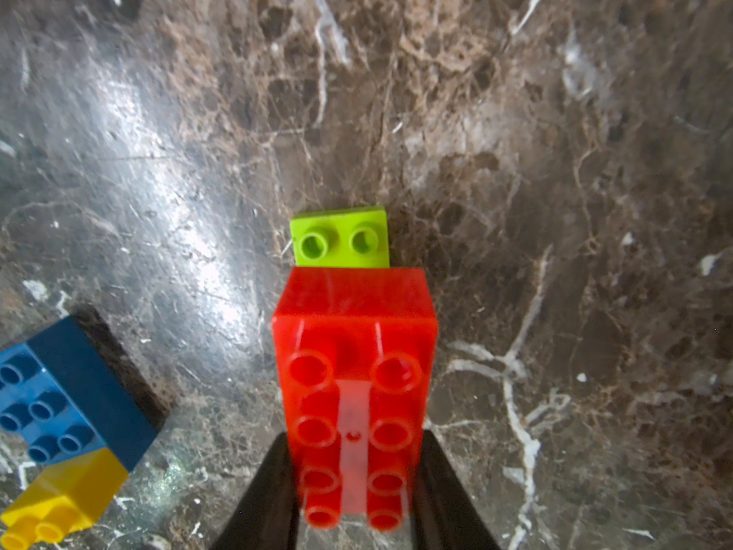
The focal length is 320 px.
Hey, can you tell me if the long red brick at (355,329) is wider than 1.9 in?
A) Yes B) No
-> B) No
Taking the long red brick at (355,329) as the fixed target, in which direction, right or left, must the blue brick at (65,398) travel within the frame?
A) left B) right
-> B) right
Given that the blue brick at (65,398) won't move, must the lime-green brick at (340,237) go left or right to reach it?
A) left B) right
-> A) left
